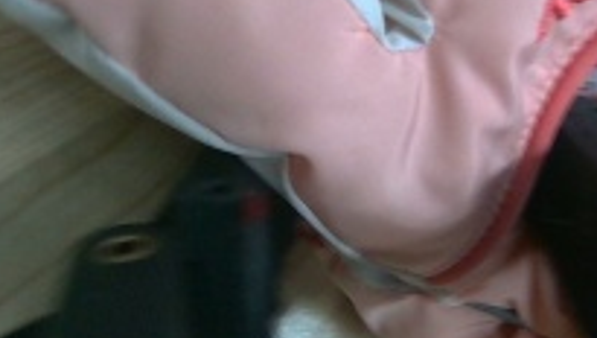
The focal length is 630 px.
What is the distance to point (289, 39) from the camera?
0.246ft

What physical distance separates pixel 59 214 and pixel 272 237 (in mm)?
37

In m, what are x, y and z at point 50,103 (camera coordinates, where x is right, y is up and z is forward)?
(-0.038, 0.010, 0.102)

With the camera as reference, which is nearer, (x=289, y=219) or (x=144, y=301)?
(x=144, y=301)

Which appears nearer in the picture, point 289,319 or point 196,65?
point 196,65

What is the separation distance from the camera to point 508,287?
0.091 metres

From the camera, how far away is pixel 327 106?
2.93 inches

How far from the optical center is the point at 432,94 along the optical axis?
0.254 ft

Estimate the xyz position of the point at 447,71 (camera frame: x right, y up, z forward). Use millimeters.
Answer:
(19, 12, 77)

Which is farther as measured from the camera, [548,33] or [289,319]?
[289,319]

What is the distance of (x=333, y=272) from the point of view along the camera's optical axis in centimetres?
11.5

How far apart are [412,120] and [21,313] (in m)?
0.062

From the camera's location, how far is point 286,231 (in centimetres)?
9.0

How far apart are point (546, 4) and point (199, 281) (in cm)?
5.4

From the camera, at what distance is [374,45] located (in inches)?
2.94

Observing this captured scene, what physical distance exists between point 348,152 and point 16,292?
53 mm

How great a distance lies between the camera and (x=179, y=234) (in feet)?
0.247

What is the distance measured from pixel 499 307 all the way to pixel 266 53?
0.050 m

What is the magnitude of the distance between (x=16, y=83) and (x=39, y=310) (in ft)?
0.113

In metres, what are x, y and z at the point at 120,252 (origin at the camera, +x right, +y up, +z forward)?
(-0.019, -0.009, 0.072)

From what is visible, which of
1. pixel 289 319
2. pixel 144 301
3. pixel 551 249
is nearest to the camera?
pixel 144 301

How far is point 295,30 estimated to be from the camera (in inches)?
2.94

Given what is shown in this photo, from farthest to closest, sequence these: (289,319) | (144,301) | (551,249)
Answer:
(289,319) > (551,249) > (144,301)
